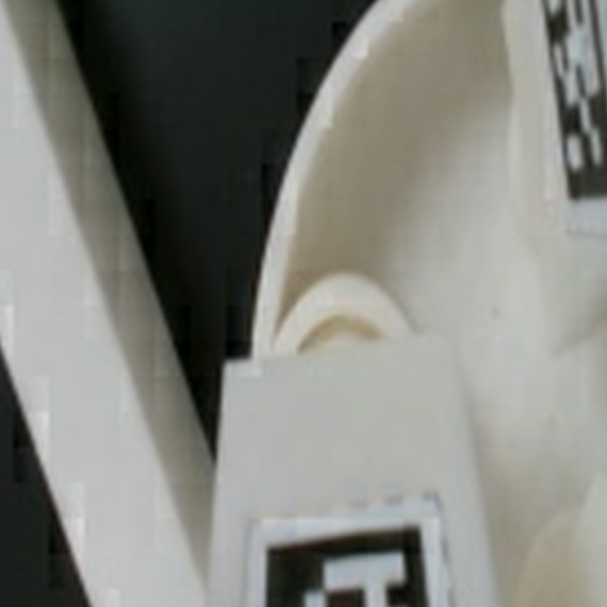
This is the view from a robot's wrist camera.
pixel (494, 77) depth estimate: 14.3 centimetres.
pixel (135, 307) depth estimate: 14.7 centimetres.
pixel (228, 347) depth estimate: 16.4 centimetres.
